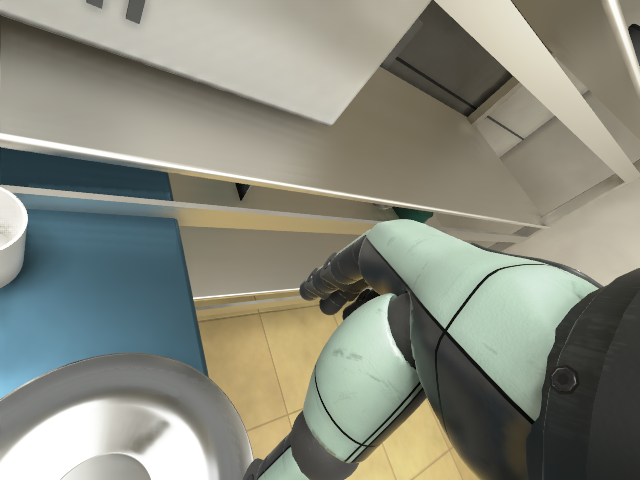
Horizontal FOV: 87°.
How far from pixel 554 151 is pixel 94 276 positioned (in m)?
2.562

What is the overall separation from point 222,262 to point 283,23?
631mm

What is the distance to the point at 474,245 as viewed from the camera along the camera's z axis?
0.336 feet

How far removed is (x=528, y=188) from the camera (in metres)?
2.257

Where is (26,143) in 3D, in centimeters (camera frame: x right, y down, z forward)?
(-29.9, -9.8, 34.1)

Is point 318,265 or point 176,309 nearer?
point 176,309

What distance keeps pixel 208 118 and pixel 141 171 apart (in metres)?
0.142

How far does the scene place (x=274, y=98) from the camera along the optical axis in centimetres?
59.3

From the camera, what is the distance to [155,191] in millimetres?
541

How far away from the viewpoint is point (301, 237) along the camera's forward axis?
1193 millimetres

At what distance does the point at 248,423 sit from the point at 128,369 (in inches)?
43.34

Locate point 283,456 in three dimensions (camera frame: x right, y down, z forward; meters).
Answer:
(-0.011, 0.067, 0.104)

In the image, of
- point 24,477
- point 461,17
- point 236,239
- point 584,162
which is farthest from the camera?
point 584,162

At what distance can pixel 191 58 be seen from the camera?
0.483 m

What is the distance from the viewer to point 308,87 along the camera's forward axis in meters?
0.598

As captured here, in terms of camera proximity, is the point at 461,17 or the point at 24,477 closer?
the point at 24,477

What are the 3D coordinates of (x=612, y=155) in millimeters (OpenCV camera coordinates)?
(867, -251, 994)

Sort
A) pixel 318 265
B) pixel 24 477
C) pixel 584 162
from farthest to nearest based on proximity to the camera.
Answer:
pixel 584 162
pixel 318 265
pixel 24 477

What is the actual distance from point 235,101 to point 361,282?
0.513m

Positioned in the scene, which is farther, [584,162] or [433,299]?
[584,162]

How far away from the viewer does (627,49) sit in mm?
555

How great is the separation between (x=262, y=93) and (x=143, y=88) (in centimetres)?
18.5

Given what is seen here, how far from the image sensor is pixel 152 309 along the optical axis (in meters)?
0.439
